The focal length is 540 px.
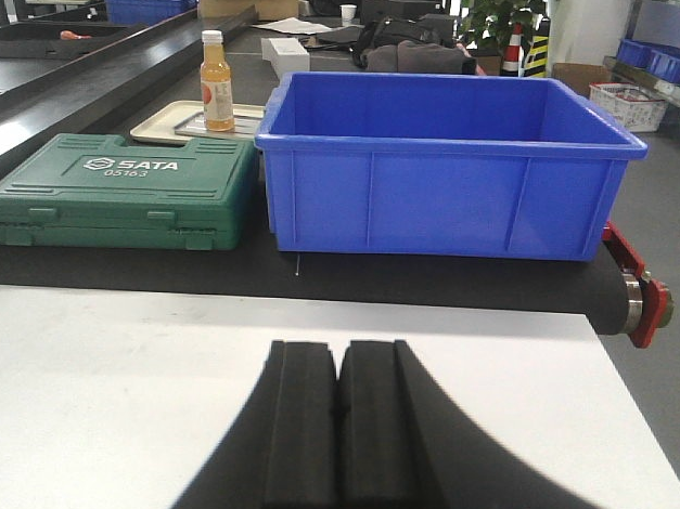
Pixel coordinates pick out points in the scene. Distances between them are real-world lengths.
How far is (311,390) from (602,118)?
0.747 metres

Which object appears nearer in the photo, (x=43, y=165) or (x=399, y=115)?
(x=43, y=165)

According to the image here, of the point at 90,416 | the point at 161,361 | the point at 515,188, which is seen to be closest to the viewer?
the point at 90,416

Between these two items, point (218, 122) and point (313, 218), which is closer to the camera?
point (313, 218)

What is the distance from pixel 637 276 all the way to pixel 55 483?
2.352ft

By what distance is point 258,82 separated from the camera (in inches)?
60.15

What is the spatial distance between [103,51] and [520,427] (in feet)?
5.354

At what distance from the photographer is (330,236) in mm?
719

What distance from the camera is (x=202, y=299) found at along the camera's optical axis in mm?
709

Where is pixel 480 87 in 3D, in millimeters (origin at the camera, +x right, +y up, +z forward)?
(242, 289, 919)

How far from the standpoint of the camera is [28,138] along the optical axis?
0.853m

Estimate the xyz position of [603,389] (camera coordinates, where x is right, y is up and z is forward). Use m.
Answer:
(0.283, -0.145, 0.587)

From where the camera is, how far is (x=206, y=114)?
3.681 ft

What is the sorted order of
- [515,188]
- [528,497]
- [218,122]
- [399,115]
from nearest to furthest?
[528,497] → [515,188] → [399,115] → [218,122]

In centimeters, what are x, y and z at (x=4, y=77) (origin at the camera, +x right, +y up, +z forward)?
(-119.2, 63.3, 190.3)

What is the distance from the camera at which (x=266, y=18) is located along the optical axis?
8.022ft

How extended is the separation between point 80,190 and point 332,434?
736 millimetres

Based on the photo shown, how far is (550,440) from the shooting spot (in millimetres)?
530

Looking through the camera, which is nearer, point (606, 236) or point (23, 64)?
point (606, 236)

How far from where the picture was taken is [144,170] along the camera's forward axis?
0.784 meters

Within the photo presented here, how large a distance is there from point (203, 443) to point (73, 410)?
0.143 metres

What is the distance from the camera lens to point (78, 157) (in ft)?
2.691

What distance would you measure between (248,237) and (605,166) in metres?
0.473
